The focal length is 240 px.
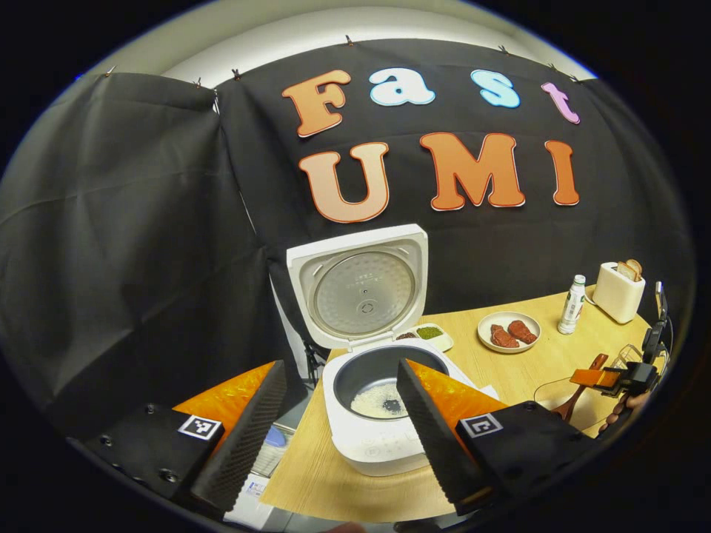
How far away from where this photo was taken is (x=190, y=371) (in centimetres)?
49.6

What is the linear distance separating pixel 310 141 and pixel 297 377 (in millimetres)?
1302

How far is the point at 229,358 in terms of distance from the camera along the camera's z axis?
66.2 cm

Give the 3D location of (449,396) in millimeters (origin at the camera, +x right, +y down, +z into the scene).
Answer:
(48, 73, 95)

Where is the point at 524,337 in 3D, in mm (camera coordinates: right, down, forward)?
(489, 224, 521)

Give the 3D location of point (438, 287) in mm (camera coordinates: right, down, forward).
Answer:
(306, 87, 834)

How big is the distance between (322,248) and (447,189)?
21.54 inches

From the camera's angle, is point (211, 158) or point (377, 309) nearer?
point (377, 309)

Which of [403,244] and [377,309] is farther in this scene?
[377,309]

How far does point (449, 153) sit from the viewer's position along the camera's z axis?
64.5 cm

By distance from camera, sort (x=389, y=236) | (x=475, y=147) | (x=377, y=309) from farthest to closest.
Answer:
(x=475, y=147) > (x=377, y=309) > (x=389, y=236)

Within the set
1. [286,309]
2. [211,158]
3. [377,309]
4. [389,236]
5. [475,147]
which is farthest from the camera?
[286,309]

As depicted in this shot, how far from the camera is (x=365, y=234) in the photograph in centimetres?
39.3

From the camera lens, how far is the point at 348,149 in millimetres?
737

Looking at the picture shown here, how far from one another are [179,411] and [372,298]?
390 mm

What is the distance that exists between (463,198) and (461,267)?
0.274 metres

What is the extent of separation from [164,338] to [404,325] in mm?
610

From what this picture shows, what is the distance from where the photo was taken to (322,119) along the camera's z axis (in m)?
0.716

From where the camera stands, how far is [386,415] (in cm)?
37.3

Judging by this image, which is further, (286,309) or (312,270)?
(286,309)

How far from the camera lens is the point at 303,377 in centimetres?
121.6

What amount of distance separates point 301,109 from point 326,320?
874mm

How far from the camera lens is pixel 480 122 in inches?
22.40
